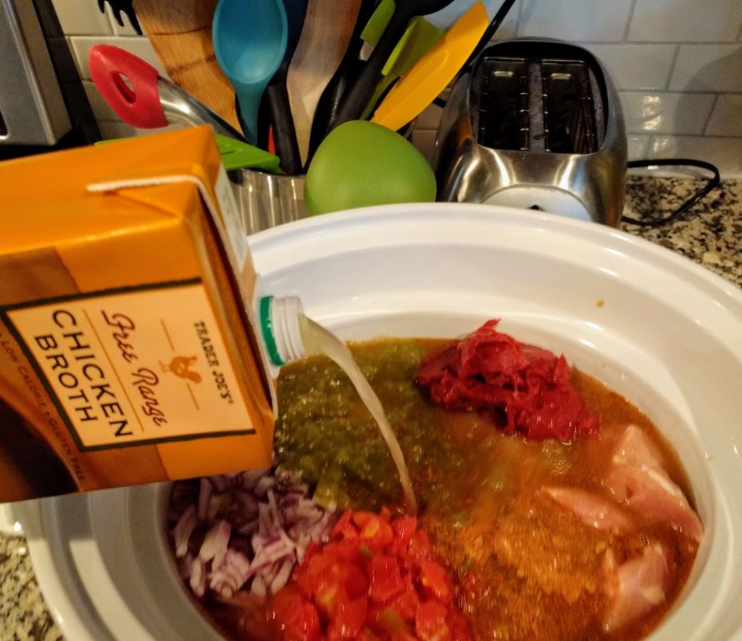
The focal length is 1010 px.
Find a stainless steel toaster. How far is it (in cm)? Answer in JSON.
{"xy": [535, 133], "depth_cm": 83.4}
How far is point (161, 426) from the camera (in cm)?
56.9
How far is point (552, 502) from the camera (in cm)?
74.9
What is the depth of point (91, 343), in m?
0.544
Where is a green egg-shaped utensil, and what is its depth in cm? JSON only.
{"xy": [367, 171], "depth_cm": 81.1}
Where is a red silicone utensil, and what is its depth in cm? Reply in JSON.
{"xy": [147, 93], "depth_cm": 84.7}
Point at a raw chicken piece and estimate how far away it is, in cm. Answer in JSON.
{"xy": [648, 484], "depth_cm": 73.9}
